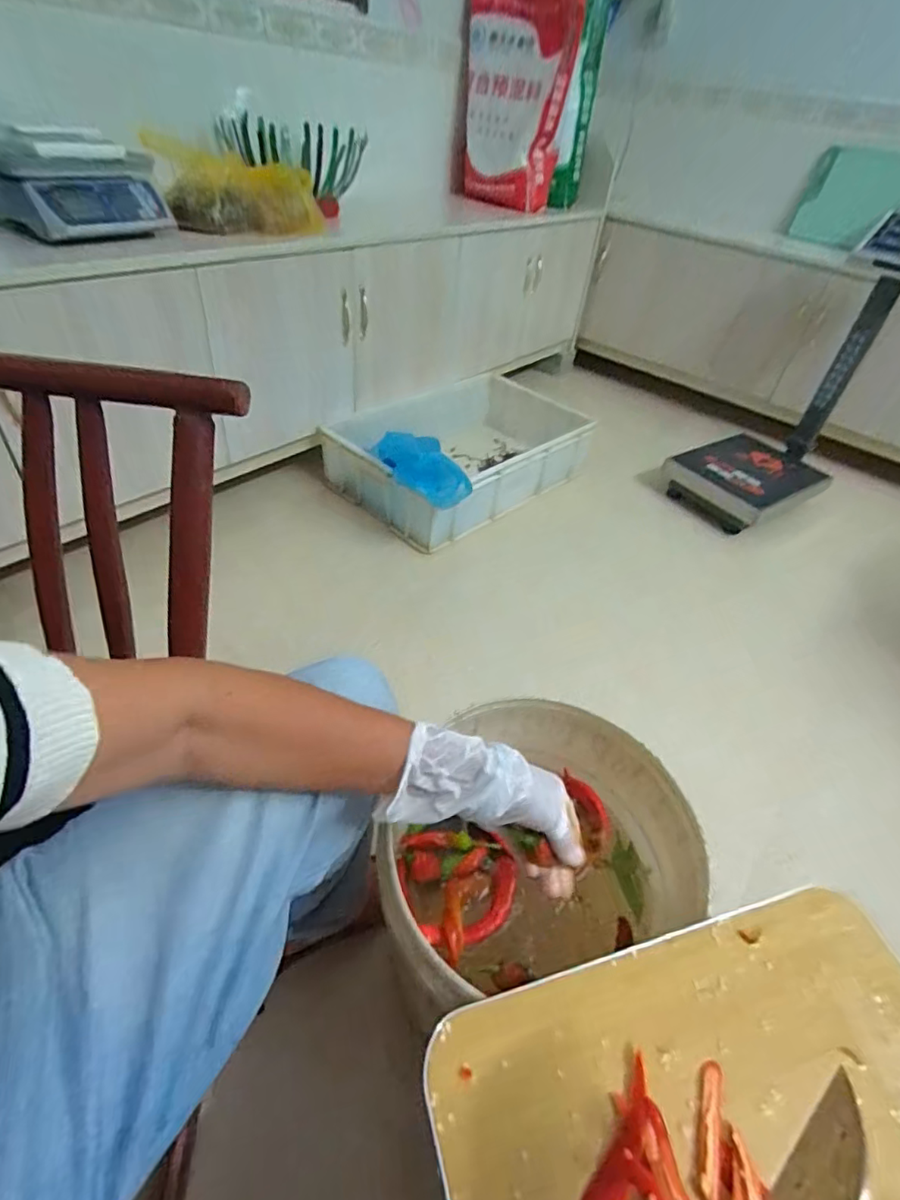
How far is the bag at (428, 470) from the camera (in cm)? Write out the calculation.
Edge pixels: (391, 431), (455, 505)
True size ~ 22.3 cm
Size in the image = sqrt((455 - 391)**2 + (505 - 431)**2) = 98 px
Focal length ~ 560 px
Depth = focal length * true size / size in the image = 560 * 22.3 / 98 = 127.4 cm
